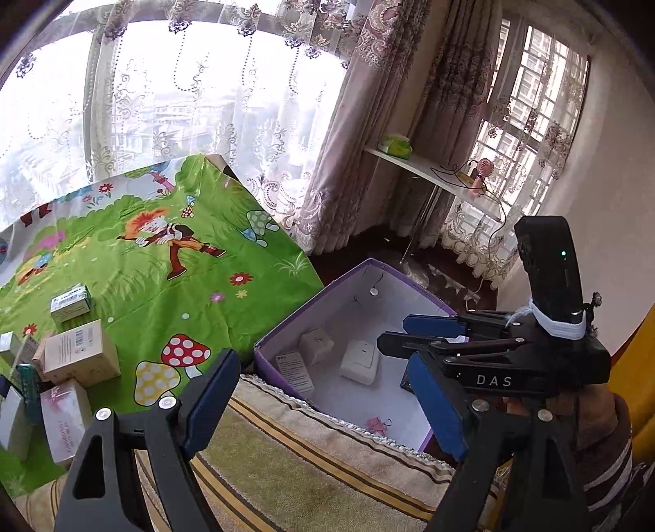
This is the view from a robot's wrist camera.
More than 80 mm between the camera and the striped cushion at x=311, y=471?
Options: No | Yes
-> Yes
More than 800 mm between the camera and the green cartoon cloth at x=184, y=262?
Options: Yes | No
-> No
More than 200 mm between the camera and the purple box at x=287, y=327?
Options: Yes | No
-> Yes
